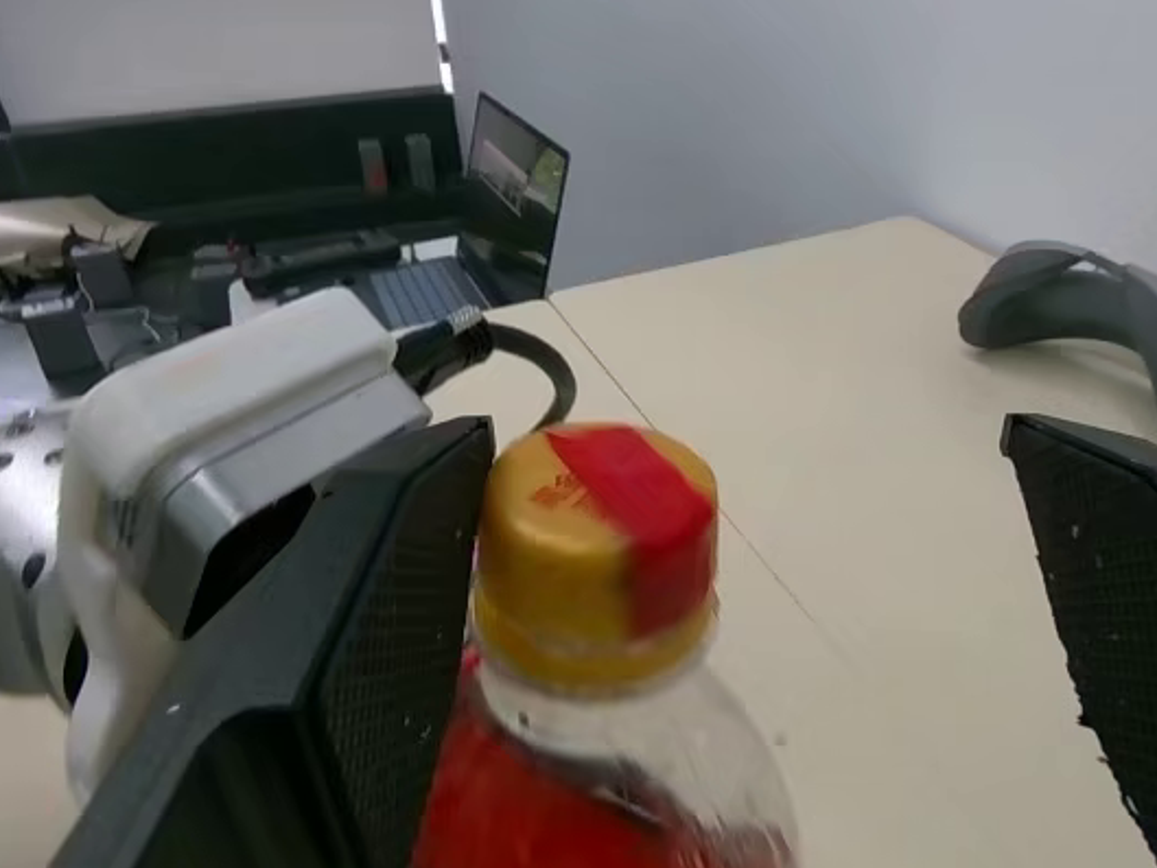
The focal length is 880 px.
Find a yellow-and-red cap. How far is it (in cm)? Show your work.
Location: (600, 512)
Edges: (595, 425), (595, 687)
Span in the image = 687 - 425 = 262 px
True span ~ 3.0 cm
Distance from the camera = focal length * true span / span in the image = 880 * 3.0 / 262 = 10.1 cm
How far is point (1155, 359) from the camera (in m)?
0.522
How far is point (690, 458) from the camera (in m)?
0.105
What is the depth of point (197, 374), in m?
0.127
